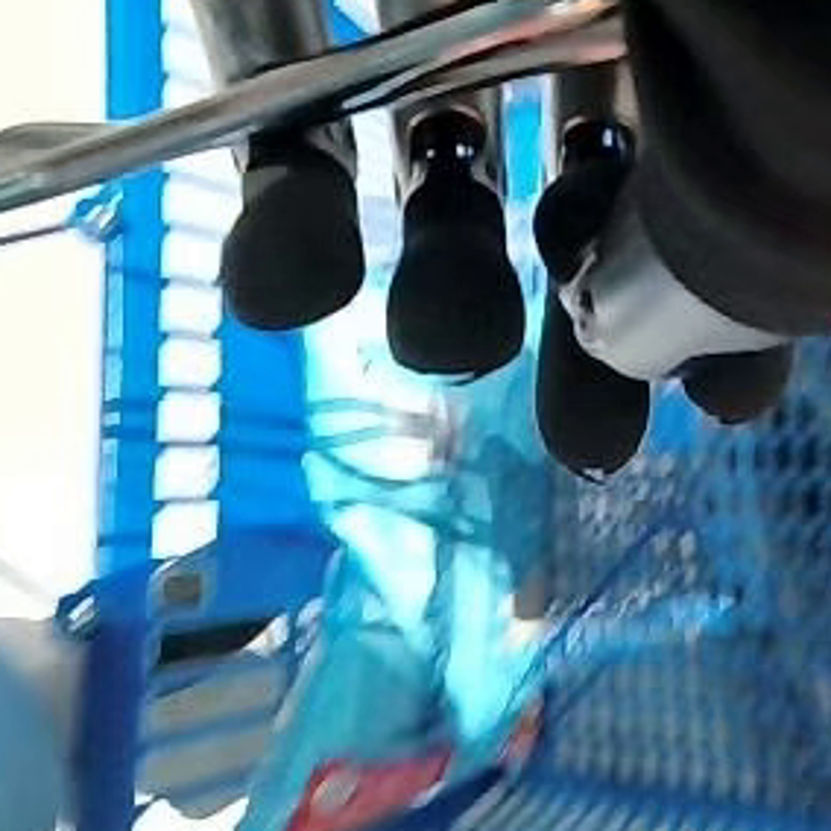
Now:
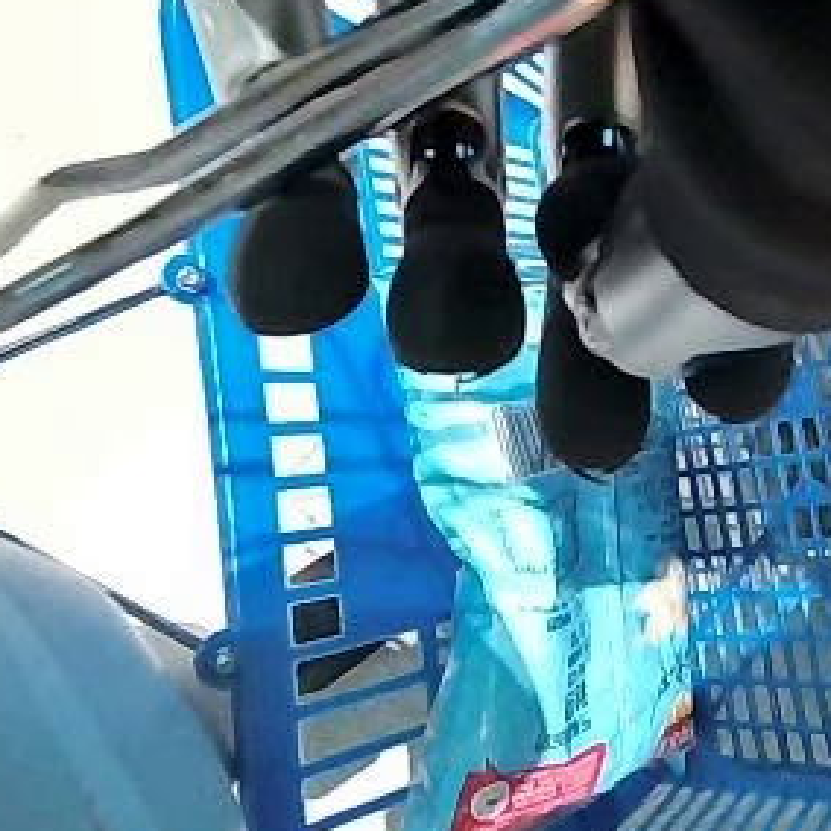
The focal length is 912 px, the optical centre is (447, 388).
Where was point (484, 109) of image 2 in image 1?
on the gripper
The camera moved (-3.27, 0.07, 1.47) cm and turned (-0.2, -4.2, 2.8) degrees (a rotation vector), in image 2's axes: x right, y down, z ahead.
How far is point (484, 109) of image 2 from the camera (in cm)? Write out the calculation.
Match in image 1: it moves with the camera, so can't triangulate
Depth: about 14.6 cm
